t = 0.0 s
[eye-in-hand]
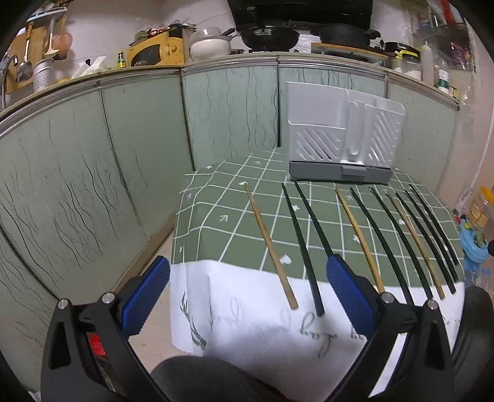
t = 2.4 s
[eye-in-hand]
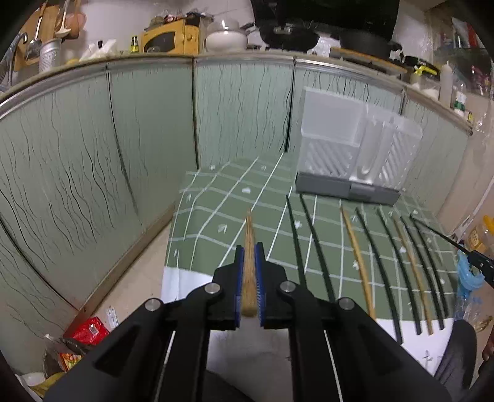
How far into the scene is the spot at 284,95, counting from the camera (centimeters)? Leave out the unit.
64.7
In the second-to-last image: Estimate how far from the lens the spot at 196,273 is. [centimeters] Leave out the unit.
21.9
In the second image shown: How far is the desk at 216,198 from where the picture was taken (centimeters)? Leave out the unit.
31.5
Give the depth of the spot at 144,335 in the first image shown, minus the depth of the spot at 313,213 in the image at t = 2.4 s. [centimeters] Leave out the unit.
19.5
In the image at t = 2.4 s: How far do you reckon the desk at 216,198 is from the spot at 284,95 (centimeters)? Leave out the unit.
57.1
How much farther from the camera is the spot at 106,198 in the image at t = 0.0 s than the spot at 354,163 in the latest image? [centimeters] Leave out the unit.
19.9
